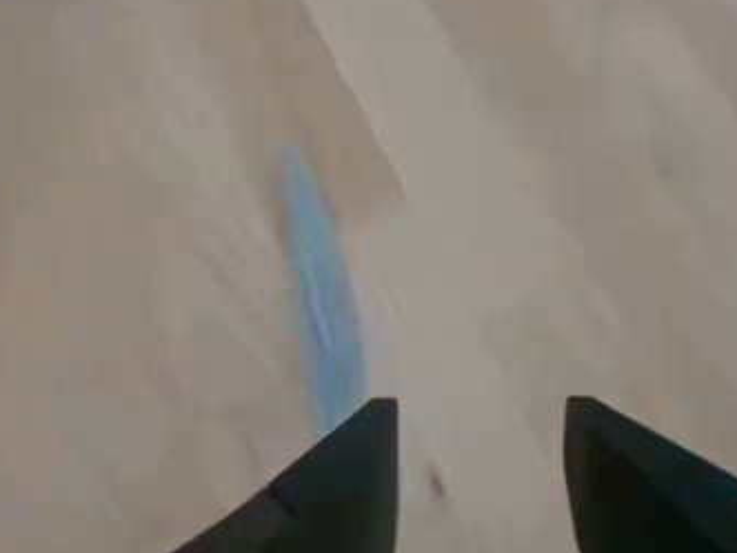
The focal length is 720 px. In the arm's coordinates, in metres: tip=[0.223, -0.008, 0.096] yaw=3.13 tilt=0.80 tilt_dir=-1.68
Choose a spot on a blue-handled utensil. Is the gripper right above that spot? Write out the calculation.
Blue-handled utensil: at (320, 312)
Going straight down, the gripper lands at: (411, 525)
Error right in the image ≈ -0.029 m
Error up in the image ≈ 0.065 m
Image right, in the arm's axes = (cos(yaw), sin(yaw)) = (cos(3.13), sin(3.13)) = (-1.000, 0.012)
Image up, in the arm's axes = (-sin(yaw), cos(yaw)) = (-0.012, -1.000)
Move = error right × image right + error up × image up = -0.029 × (-1.000, 0.012) + 0.065 × (-0.012, -1.000) = (0.028, -0.065) m
New position = tip + move = (0.223, -0.008) + (0.028, -0.065) = (0.251, -0.073) m
Length of the move = √(0.028² + (-0.065)²) = 0.071 m
Lined up (within 0.02 m)? 0.071 ≥ 0.02, so no
